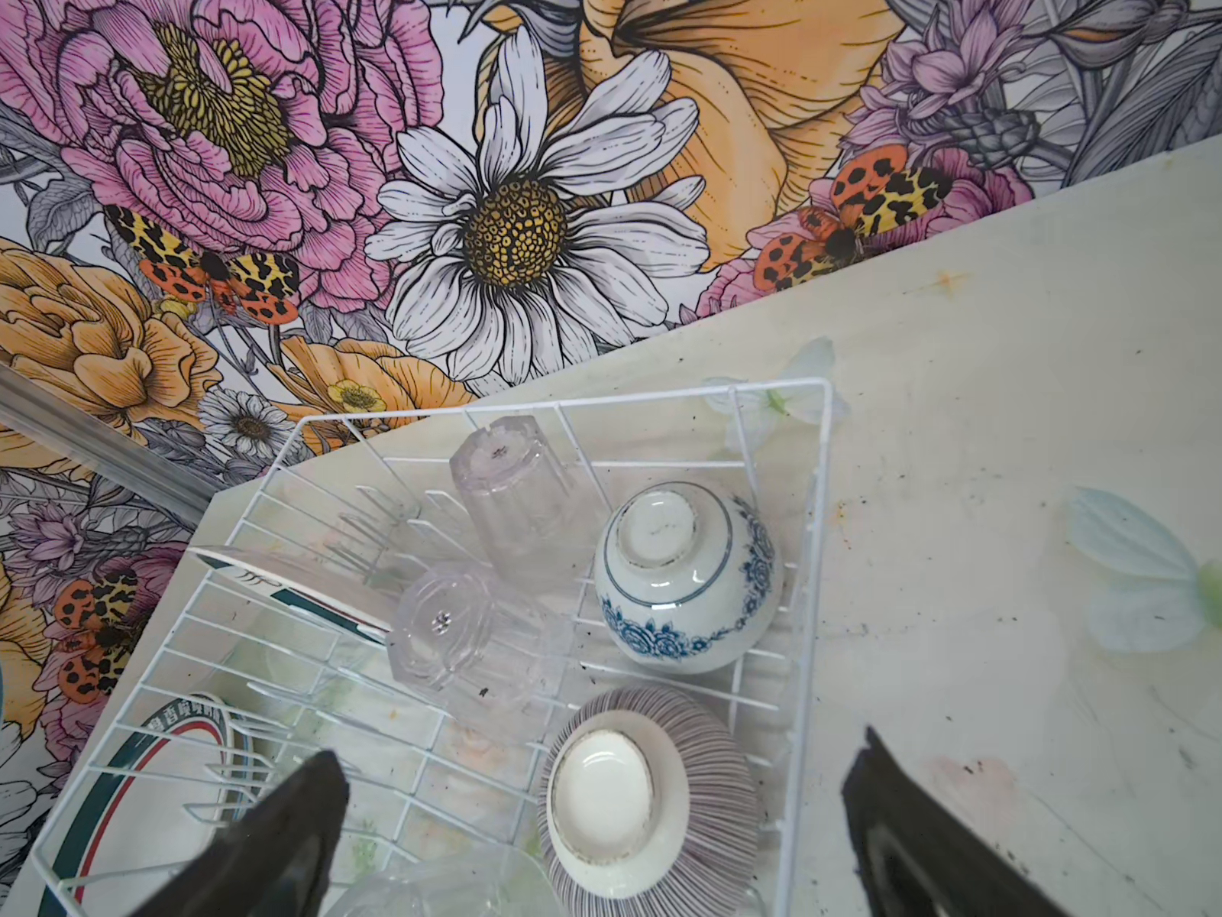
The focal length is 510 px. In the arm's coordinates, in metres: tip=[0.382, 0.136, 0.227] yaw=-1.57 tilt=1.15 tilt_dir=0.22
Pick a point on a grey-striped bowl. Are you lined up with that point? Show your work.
Grey-striped bowl: at (702, 886)
Going straight down, the gripper lands at: (780, 845)
Error right in the picture ≈ -0.025 m
Error up in the picture ≈ -0.015 m
Picture right, in the arm's axes = (cos(yaw), sin(yaw)) = (cos(-1.57), sin(-1.57)) = (0.001, -1.000)
Picture up, in the arm's axes = (-sin(yaw), cos(yaw)) = (1.000, 0.001)
Move = error right × picture right + error up × picture up = -0.025 × (0.001, -1.000) + (-0.015) × (1.000, 0.001) = (-0.015, 0.025) m
Target = tip + move = (0.382, 0.136) + (-0.015, 0.025) = (0.367, 0.161) m
Length of the move = √((-0.015)² + 0.025²) = 0.029 m
Lined up (within 0.02 m)? 0.029 ≥ 0.02, so no
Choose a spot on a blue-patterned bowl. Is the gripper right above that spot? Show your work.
Blue-patterned bowl: at (686, 571)
Going straight down, the gripper lands at: (780, 845)
Error right in the picture ≈ -0.012 m
Error up in the picture ≈ 0.108 m
Picture right, in the arm's axes = (cos(yaw), sin(yaw)) = (cos(-1.57), sin(-1.57)) = (0.001, -1.000)
Picture up, in the arm's axes = (-sin(yaw), cos(yaw)) = (1.000, 0.001)
Move = error right × picture right + error up × picture up = -0.012 × (0.001, -1.000) + 0.108 × (1.000, 0.001) = (0.108, 0.012) m
Target = tip + move = (0.382, 0.136) + (0.108, 0.012) = (0.490, 0.148) m
Length of the move = √(0.108² + 0.012²) = 0.109 m
Lined up (within 0.02 m)? 0.109 ≥ 0.02, so no
